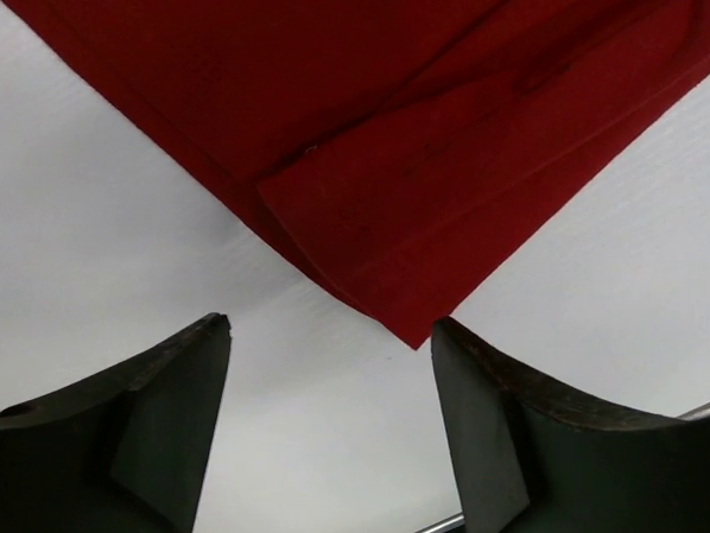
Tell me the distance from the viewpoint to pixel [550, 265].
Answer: 20.7 cm
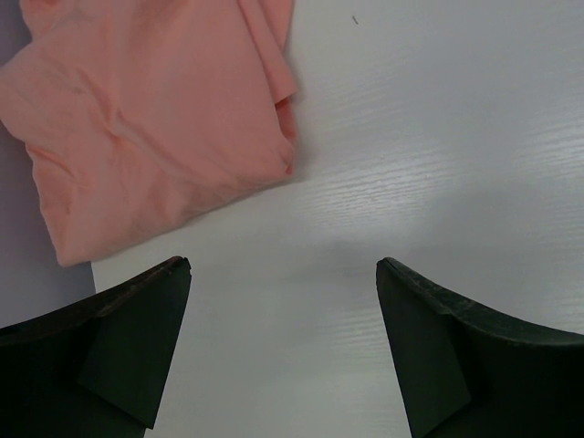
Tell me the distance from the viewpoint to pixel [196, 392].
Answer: 29.5 cm
